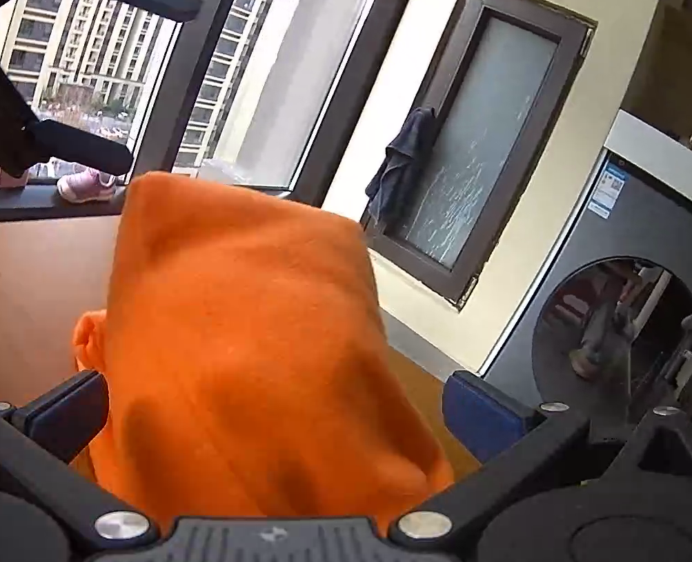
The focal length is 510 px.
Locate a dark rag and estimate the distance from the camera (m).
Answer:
(398,173), 1.615 m

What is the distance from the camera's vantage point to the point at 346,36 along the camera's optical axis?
1.640 metres

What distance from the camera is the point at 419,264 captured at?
66.43 inches

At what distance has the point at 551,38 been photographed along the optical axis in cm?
137.2

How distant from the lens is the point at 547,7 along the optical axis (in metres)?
1.343

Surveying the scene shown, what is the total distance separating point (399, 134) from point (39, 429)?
5.254 ft

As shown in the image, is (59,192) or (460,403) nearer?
(460,403)

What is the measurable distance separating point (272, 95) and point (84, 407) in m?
1.880

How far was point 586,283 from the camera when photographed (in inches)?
52.55

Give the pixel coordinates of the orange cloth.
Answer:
(260,338)

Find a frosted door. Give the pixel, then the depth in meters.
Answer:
[481, 145], 1.554 meters

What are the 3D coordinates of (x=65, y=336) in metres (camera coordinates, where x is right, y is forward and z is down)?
(-0.169, 0.280, 0.036)

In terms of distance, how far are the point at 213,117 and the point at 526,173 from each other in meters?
0.965

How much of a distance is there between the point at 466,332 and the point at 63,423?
159.2 centimetres

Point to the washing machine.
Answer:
(646,311)

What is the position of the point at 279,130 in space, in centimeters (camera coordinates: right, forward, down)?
(-23.5, 182.1, -54.9)

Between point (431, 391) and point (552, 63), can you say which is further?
point (552, 63)

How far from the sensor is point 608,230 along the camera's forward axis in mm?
1285

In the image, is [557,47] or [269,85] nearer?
[557,47]

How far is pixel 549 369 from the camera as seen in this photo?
1412 mm

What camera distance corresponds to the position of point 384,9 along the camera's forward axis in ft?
5.092
